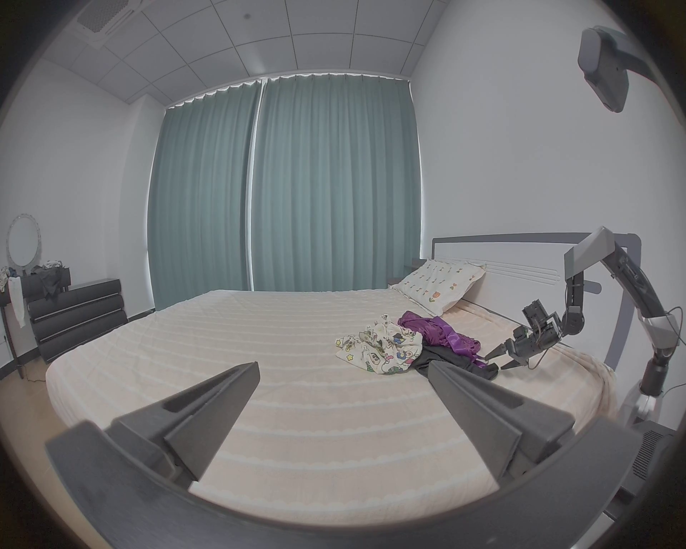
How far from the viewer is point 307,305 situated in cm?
117.3

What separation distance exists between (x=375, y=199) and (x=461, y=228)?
913 millimetres

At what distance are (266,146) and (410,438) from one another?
2.355m

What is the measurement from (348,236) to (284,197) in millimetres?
748

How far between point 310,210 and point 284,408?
1701 mm

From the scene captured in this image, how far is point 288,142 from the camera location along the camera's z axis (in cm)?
164.5

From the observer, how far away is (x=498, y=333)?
26.02 inches

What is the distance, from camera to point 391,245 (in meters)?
1.901

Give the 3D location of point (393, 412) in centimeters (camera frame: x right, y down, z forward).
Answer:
(11.6, 31.5, 35.5)

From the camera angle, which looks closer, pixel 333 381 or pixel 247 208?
pixel 333 381

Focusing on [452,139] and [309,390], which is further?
[452,139]

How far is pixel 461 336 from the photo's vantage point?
588 mm

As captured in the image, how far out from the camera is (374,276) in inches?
75.23

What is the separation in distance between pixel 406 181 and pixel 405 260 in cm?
83.6

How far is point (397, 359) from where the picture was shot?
1.673 ft

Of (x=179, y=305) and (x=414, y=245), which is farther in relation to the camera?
(x=414, y=245)

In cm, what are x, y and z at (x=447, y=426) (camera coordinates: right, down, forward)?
(22.3, 32.4, 29.2)

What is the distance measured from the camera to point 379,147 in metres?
1.699

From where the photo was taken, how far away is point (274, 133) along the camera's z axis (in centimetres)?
162.0

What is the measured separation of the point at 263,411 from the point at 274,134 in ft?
7.478

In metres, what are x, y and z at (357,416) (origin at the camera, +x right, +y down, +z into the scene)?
(0.034, 0.317, 0.350)

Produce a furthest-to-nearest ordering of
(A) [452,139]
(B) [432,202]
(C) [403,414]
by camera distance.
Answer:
(B) [432,202]
(A) [452,139]
(C) [403,414]

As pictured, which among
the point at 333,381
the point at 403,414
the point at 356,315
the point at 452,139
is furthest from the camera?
the point at 452,139
